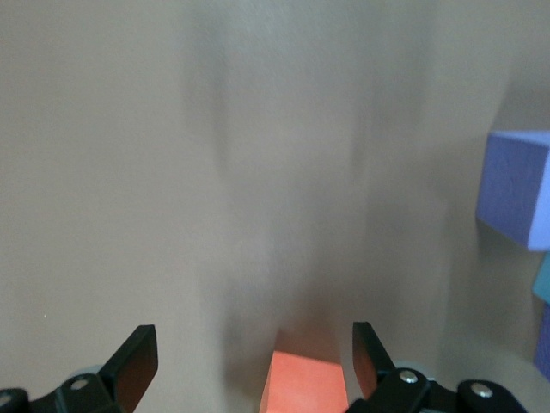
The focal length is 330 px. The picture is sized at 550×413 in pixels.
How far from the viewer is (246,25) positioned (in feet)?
0.704

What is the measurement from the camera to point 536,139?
7.35 inches

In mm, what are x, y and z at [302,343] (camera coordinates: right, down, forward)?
(21, 117, 285)

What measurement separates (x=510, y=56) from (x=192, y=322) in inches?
12.00

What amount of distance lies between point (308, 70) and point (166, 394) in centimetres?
31.0

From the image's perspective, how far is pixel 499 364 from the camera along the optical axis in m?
0.280

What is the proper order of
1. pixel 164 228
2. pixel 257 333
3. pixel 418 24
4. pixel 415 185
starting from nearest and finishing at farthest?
1. pixel 418 24
2. pixel 415 185
3. pixel 164 228
4. pixel 257 333

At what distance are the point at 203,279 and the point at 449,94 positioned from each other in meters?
0.227

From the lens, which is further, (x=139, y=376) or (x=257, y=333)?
(x=257, y=333)

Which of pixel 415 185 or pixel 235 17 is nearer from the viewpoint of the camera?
pixel 235 17

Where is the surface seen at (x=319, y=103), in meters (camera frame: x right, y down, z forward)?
(0.029, -0.071, 0.226)

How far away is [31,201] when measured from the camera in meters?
0.263

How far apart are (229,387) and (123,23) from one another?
307mm

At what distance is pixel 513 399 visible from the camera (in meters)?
0.093

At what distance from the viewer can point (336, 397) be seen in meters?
0.249

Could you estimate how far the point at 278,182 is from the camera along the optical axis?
24.5 cm

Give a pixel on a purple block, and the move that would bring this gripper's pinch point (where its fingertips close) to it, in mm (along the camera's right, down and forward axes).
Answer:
(516, 189), offset (152, -70, 30)

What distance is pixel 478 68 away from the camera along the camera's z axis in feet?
0.697

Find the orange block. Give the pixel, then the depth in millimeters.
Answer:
(305, 385), 253 millimeters
